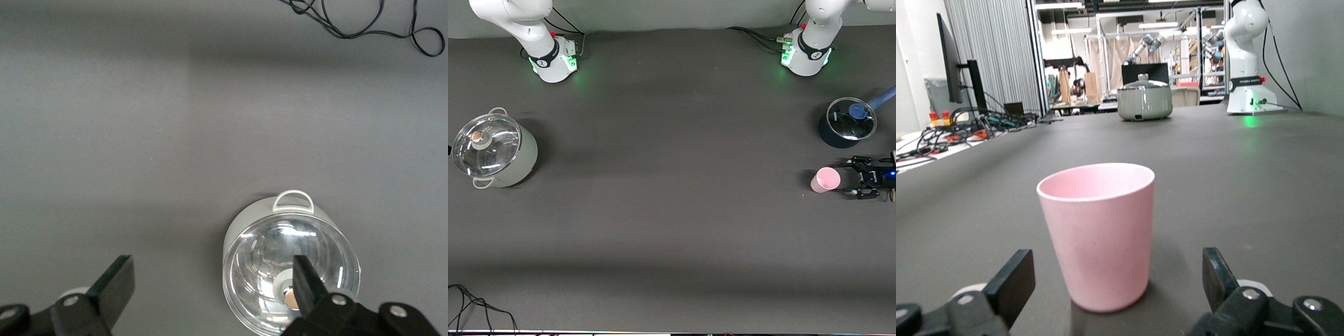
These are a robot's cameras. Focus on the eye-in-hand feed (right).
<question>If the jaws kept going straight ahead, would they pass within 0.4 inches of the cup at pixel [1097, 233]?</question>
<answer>no</answer>
